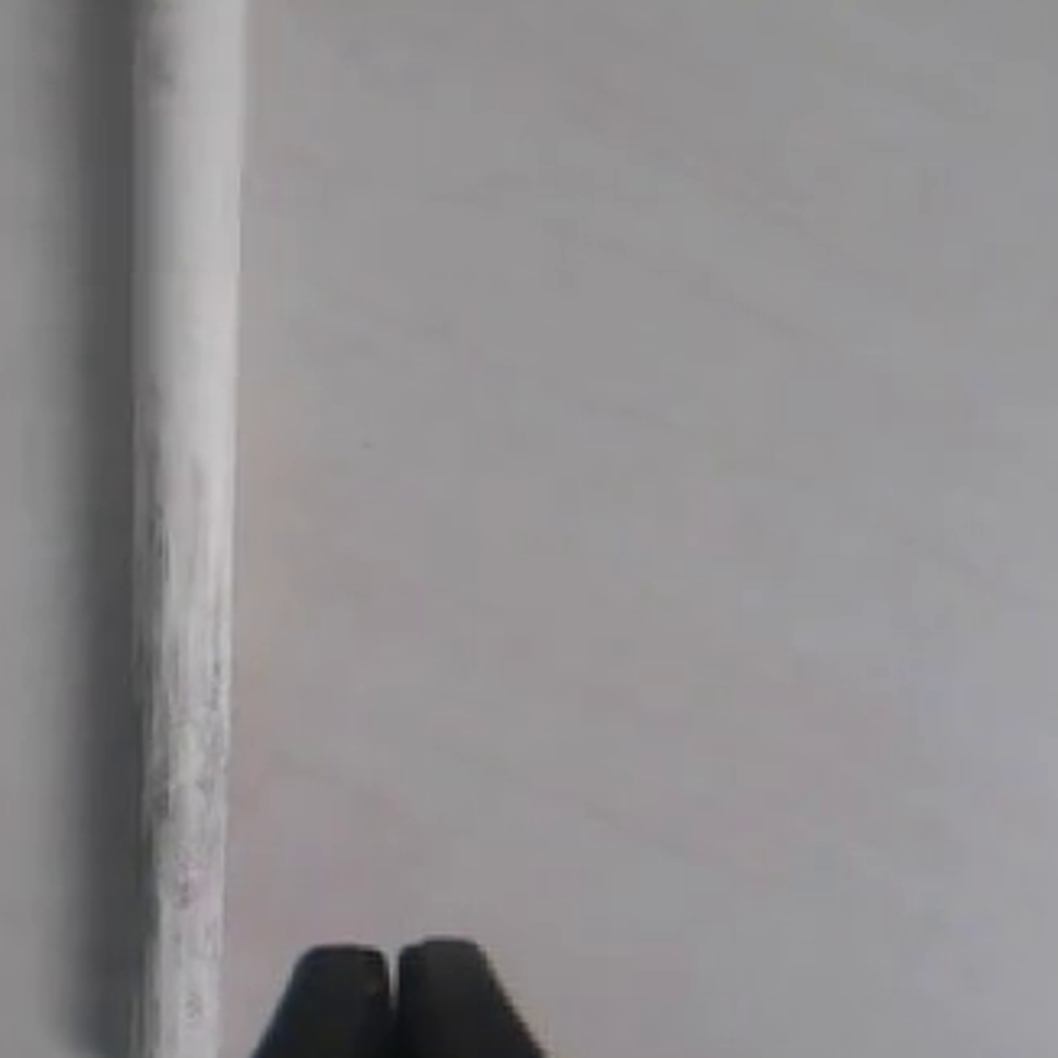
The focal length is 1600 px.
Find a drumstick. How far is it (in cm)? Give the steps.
Location: (173, 644)
Opposite edges: (137, 514), (231, 516)
Apparent size = sqrt((231 - 137)^2 + (516 - 514)^2) = 94 px
Actual size: about 1.3 cm
Depth = focal length * actual size / apparent size = 1600 * 1.3 / 94 = 22.1 cm
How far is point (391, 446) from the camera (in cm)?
22.4
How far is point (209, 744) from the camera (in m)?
0.23
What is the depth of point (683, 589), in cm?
23.0
